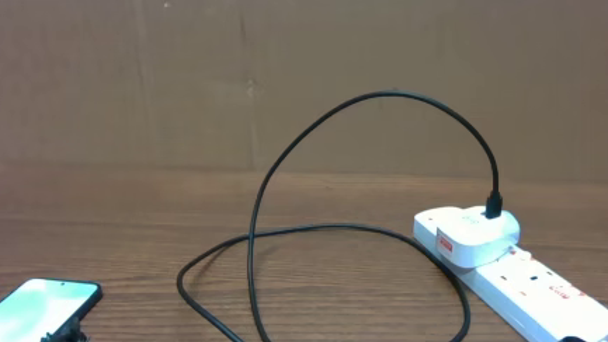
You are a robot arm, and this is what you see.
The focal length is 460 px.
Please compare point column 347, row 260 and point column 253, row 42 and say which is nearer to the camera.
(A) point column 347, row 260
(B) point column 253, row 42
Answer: (A) point column 347, row 260
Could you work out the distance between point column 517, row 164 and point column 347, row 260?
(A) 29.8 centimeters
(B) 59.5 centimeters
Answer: (A) 29.8 centimeters
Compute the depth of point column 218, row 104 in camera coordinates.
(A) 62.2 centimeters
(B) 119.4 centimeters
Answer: (A) 62.2 centimeters
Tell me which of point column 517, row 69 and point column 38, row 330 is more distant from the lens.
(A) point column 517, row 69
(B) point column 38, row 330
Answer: (A) point column 517, row 69
